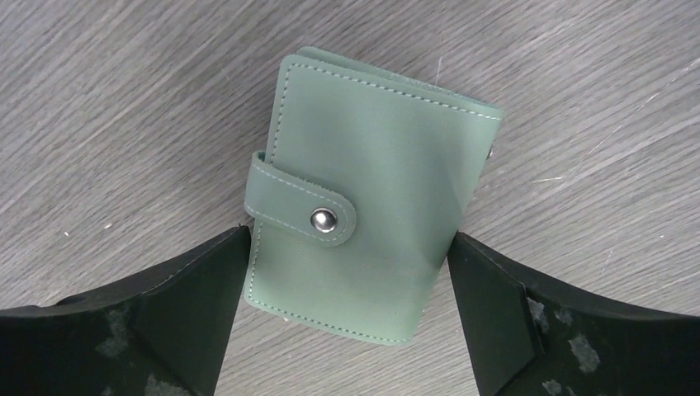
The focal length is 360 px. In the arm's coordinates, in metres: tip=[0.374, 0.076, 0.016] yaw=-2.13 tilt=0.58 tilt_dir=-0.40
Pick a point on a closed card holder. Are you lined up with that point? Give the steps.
Closed card holder: at (371, 199)
Going straight down, the gripper lands at: (344, 239)
Offset right in the picture: about 0.012 m
Offset up in the picture: about 0.023 m
Picture right, in the arm's axes = (cos(yaw), sin(yaw)) = (cos(-2.13), sin(-2.13)) = (-0.531, -0.848)
Picture up, in the arm's axes = (-sin(yaw), cos(yaw)) = (0.848, -0.531)
Move = offset right * picture right + offset up * picture up = 0.012 * (-0.531, -0.848) + 0.023 * (0.848, -0.531) = (0.013, -0.022) m
New position = tip + move = (0.374, 0.076) + (0.013, -0.022) = (0.387, 0.054) m
Distance to move = sqrt(0.013^2 + (-0.022)^2) = 0.026 m
Lined up (within 0.02 m)? 0.026 >= 0.02, so no
